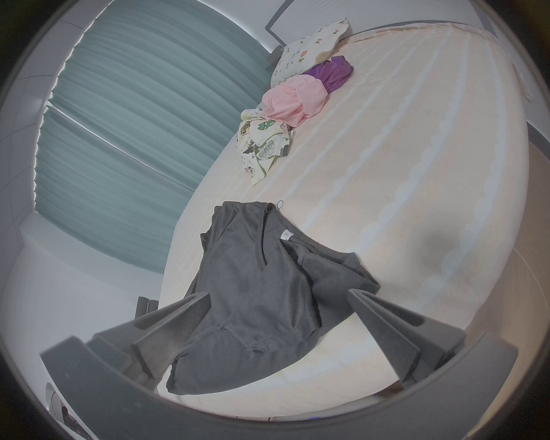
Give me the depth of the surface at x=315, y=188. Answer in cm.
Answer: About 21.8 centimeters
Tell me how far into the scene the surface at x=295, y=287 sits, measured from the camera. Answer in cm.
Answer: About 15.0 centimeters
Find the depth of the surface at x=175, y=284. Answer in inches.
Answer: About 22.2 inches
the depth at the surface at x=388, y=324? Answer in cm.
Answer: About 4.5 centimeters
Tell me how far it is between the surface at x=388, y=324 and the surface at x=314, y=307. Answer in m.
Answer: About 0.103 meters
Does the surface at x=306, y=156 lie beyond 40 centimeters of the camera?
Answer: No
